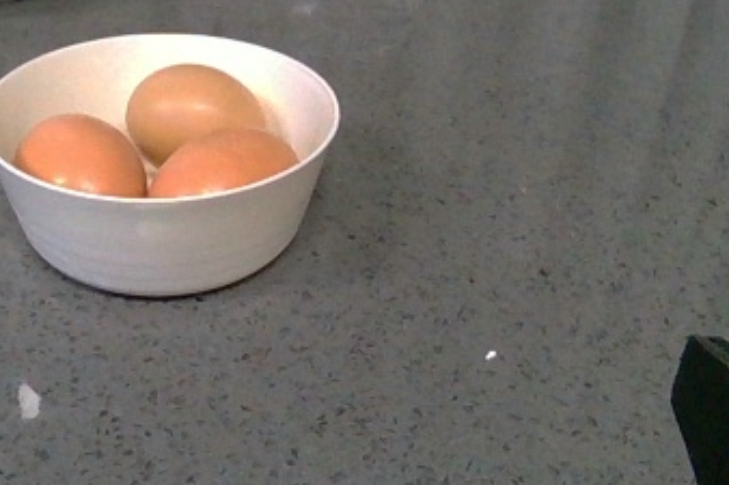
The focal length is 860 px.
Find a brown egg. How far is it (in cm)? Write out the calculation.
Location: (74, 149)
Opposite edges: (25, 138), (142, 167)
Span in the image = sqrt((142 - 25)^2 + (167 - 138)^2) = 121 px
Real span ≈ 3.9 cm
Depth = focal length * real span / span in the image = 860 * 3.9 / 121 = 27.7 cm
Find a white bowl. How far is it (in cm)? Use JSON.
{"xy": [132, 246], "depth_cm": 24.9}
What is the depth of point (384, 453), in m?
0.22
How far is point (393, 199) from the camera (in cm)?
32.7
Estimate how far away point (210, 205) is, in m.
0.24
